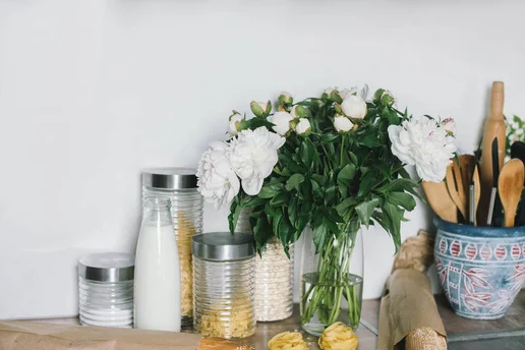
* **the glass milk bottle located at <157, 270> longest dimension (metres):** 0.20
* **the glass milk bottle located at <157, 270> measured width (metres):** 0.07
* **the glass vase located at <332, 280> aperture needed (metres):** 0.10
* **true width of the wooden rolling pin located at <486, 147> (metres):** 0.04
